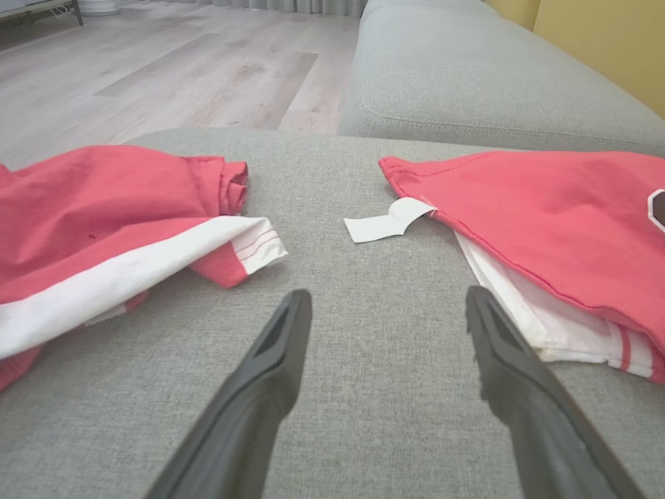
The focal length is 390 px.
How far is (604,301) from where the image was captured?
0.563ft

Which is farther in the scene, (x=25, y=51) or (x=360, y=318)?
(x=25, y=51)

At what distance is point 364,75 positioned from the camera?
72.1 centimetres

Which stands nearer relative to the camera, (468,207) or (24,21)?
(468,207)

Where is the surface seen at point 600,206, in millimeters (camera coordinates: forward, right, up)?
(252, 186, 31)

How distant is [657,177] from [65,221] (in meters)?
0.367

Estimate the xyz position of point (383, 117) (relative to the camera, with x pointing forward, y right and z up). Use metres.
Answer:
(0.576, 0.076, 0.193)

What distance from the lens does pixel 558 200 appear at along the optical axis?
26.2cm

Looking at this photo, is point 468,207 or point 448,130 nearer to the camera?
point 468,207

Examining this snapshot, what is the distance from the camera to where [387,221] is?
0.877 ft

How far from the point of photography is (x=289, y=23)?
290.6 centimetres

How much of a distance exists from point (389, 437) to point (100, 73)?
2.104m

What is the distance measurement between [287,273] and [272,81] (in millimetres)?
1764

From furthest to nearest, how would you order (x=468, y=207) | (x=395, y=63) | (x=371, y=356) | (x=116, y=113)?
1. (x=116, y=113)
2. (x=395, y=63)
3. (x=468, y=207)
4. (x=371, y=356)

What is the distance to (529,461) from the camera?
0.064m

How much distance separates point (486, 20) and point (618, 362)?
4.203 ft

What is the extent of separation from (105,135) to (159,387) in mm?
1343

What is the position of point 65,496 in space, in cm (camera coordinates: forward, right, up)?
(14.9, -9.8, -9.1)

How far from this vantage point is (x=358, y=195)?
0.299m

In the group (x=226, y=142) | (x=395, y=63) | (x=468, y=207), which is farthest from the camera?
(x=395, y=63)

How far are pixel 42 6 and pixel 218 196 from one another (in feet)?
9.369

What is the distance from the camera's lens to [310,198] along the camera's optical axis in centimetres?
29.6

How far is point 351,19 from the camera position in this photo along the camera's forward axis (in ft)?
10.611
